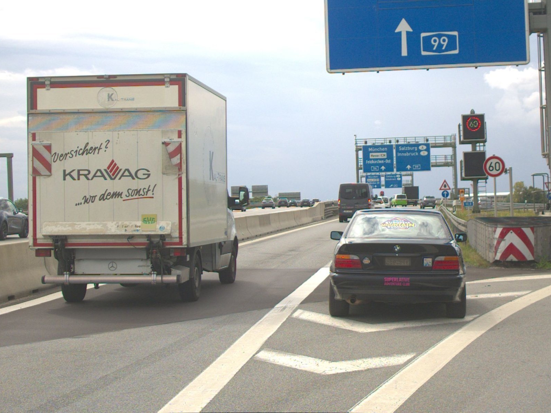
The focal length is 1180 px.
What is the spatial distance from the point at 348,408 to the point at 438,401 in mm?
724

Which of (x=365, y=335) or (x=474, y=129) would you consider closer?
(x=365, y=335)

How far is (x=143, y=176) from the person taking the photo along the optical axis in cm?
1502

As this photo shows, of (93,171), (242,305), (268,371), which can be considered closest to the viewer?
(268,371)

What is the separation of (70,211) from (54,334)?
2406mm

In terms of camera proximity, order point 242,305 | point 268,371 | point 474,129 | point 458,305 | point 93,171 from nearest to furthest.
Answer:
1. point 268,371
2. point 458,305
3. point 93,171
4. point 242,305
5. point 474,129

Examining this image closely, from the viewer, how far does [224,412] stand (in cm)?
828

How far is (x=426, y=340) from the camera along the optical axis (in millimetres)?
12485

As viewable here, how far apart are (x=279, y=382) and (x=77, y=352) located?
255 cm

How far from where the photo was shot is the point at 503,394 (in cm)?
907

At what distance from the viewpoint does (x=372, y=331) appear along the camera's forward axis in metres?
13.3

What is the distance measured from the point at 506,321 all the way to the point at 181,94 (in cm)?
486

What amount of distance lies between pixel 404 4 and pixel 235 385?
25.6 meters

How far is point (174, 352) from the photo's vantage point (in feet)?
38.1

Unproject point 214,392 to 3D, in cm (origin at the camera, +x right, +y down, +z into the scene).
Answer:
(-48, 145, 924)

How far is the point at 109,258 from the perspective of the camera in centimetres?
1512

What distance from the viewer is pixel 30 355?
11.4m

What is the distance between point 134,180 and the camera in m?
15.1

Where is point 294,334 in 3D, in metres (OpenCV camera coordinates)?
(0.21, 1.43, 13.29)

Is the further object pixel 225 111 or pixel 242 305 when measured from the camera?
pixel 225 111

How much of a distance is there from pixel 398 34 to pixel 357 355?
23.4m

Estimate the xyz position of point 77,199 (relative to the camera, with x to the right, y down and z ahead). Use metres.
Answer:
(-2.53, -0.09, 15.04)

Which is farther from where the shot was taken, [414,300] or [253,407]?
[414,300]
